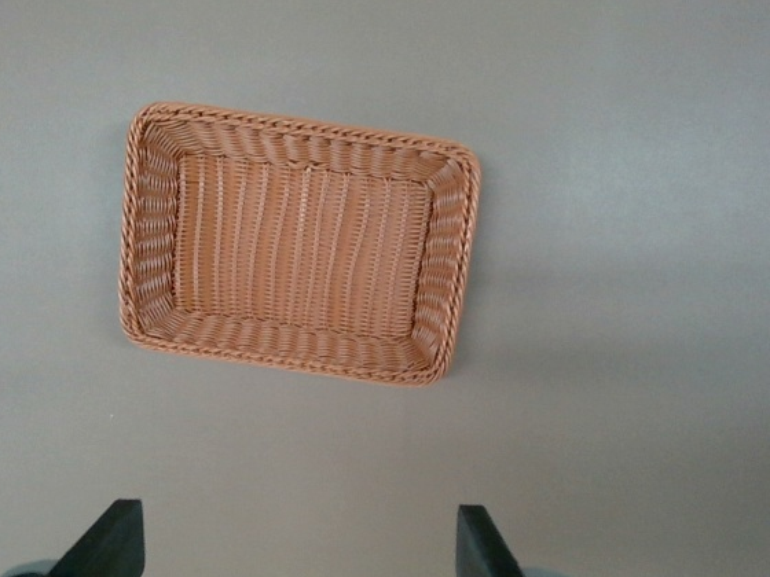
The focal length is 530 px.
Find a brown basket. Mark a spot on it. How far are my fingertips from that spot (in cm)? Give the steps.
Where the fingertips would meet: at (300, 534), depth ≈ 16.4 cm
Brown basket: at (292, 243), depth ≈ 58.5 cm
Forward = object depth − fingertip depth = 58.5 − 16.4 = 42.1 cm
Right of the fingertips ≈ -3.6 cm
Down from the fingertips ≈ -16.0 cm
Straight-line distance = √(forward² + right² + down²) = √(42.1² + (-3.6)² + (-16.0)²) = 45.2 cm
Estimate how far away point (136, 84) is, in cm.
56.2
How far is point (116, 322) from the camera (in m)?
0.610
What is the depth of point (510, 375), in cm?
60.7
